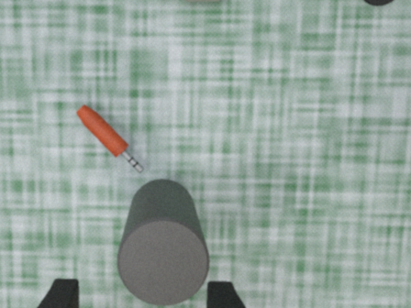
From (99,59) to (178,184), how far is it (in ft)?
0.24

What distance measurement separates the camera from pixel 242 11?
230 mm

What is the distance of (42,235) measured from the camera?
0.770 ft

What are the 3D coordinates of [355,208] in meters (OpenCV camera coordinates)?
(0.076, 0.028, 0.249)

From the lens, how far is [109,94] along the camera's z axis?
0.23m

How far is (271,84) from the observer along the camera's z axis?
0.24m

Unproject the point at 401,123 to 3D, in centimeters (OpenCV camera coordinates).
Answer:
(9.6, -1.5, 24.5)

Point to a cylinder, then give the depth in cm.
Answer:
(162, 245), 16.3 cm

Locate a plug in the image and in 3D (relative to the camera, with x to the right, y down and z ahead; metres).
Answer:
[107, 135], at (-0.048, -0.009, 0.222)

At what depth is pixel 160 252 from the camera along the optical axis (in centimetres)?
16.3

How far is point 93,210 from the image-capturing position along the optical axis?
9.28 inches

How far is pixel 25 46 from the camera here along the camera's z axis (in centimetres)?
22.2

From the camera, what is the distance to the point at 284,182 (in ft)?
0.80
